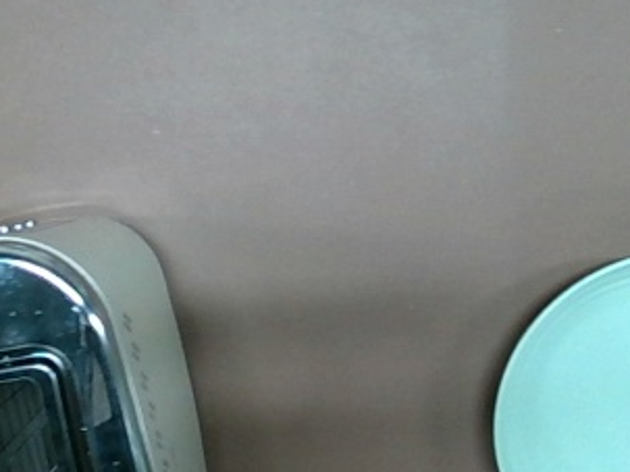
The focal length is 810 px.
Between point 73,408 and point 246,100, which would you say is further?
point 246,100

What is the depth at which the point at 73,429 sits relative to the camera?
29.6cm

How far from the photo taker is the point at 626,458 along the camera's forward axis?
0.500 m

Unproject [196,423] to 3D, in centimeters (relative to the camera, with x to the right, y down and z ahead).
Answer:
(-7.0, 11.0, 46.4)

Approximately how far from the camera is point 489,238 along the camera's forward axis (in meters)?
0.487

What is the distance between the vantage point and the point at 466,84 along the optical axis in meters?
0.479

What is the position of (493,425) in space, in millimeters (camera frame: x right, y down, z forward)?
(106, 114, 497)

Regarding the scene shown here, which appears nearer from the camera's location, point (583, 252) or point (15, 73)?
point (15, 73)

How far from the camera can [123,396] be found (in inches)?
11.83

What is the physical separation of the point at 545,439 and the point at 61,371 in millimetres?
315

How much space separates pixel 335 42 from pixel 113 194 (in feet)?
0.508

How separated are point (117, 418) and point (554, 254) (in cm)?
29.2

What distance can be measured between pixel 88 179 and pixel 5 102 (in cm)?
6.7

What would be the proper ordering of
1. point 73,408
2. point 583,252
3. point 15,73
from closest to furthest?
1. point 73,408
2. point 15,73
3. point 583,252

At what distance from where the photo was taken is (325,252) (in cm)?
48.2

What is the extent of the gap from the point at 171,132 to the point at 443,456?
0.835 ft

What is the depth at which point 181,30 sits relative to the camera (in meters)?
0.465

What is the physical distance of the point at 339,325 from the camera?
48.6 cm

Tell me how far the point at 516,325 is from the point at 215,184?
196 mm

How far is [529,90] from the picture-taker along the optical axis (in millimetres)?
481

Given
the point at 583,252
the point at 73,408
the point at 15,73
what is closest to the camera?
the point at 73,408

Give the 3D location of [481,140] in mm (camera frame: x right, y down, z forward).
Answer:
(93, -54, 482)

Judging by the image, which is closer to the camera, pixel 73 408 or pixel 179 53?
pixel 73 408
